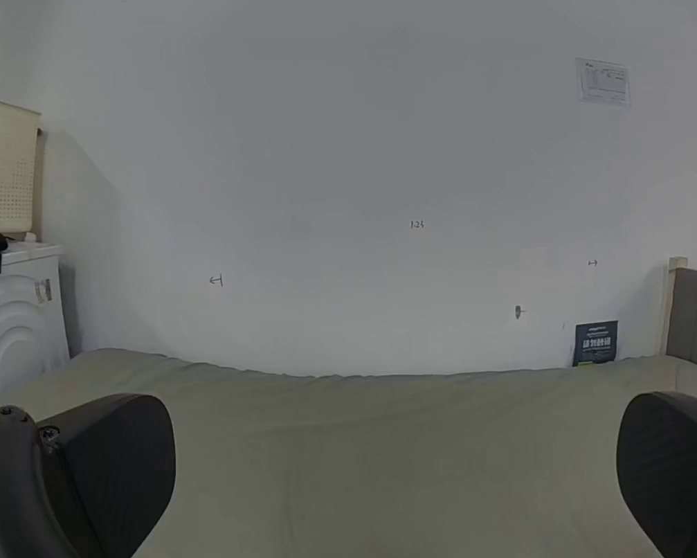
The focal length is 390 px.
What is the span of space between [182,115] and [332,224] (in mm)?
633

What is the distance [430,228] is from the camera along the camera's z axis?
46.13 inches

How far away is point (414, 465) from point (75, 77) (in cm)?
170.6

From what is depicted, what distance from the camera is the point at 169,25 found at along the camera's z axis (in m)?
1.118

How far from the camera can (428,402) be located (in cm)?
100.5

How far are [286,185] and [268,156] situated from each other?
108 mm

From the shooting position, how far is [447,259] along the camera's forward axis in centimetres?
118.4

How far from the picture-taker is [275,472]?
710 millimetres

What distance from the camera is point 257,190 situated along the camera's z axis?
1.192 metres

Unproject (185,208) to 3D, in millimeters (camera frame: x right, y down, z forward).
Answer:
(-543, -213, 1223)

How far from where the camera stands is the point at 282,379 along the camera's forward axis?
3.793 ft

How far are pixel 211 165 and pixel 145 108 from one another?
0.350 meters

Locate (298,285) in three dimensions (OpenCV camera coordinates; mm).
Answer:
(-156, 23, 1232)

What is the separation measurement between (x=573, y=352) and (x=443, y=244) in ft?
1.996

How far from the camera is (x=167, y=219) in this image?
123.5 cm

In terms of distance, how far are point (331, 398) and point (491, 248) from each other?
653 mm

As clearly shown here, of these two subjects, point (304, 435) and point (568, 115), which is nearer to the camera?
point (304, 435)

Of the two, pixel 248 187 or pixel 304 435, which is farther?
pixel 248 187

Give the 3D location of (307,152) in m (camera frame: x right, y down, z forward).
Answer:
(-0.131, -0.383, 1.160)

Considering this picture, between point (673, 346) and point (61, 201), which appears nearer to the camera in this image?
point (673, 346)

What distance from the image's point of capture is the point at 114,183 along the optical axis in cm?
123.2
